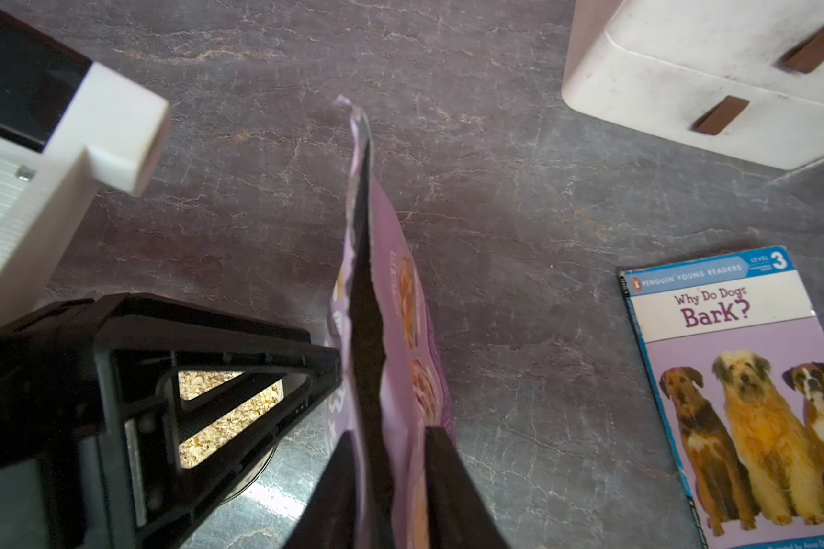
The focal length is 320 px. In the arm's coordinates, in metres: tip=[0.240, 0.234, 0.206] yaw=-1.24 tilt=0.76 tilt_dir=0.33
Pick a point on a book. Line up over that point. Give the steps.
Book: pixel (750, 392)
Spot straight below the gripper: (391, 447)
Error right in the image ≈ 0.315 m
Error up in the image ≈ 0.004 m
Image right, in the arm's axes = (cos(yaw), sin(yaw)) = (cos(-1.24), sin(-1.24)) = (0.325, -0.946)
Image up, in the arm's axes = (-sin(yaw), cos(yaw)) = (0.946, 0.325)
Move = error right × image right + error up × image up = 0.315 × (0.325, -0.946) + 0.004 × (0.946, 0.325) = (0.106, -0.297) m
Target = tip + move = (0.240, 0.234) + (0.106, -0.297) = (0.346, -0.063) m
Length of the move = √(0.106² + (-0.297)²) = 0.315 m
Already lined up (within 0.02 m)? 0.315 ≥ 0.02, so no
